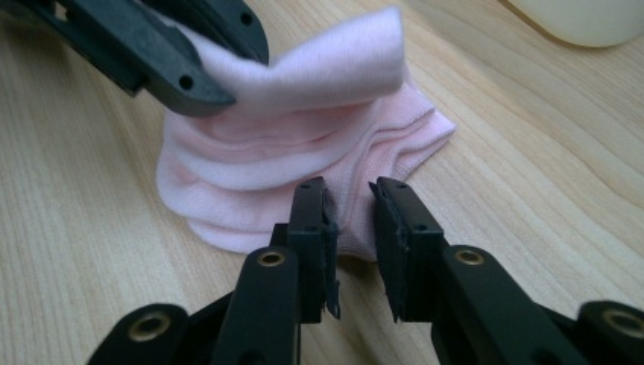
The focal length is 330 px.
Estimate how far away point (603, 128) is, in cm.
13.1
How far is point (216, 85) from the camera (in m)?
0.078
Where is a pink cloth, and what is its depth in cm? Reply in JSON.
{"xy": [304, 163], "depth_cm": 9.2}
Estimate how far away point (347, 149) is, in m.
0.095
